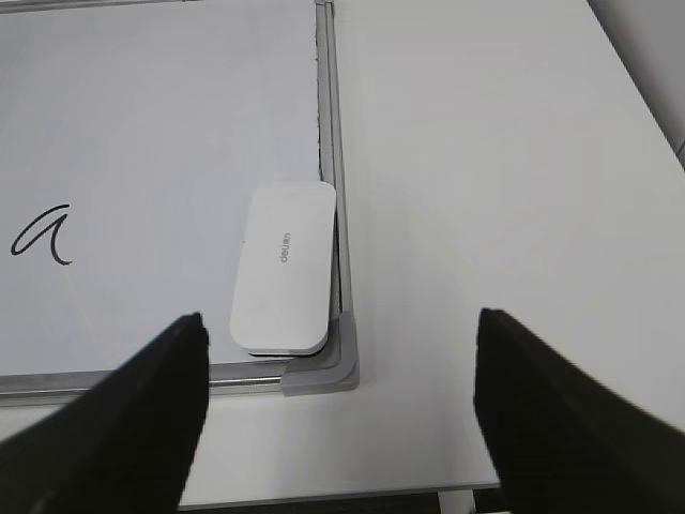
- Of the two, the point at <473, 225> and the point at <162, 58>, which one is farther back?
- the point at <162, 58>
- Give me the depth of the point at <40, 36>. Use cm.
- 56.8 cm
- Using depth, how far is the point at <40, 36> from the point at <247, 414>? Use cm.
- 48.4 cm
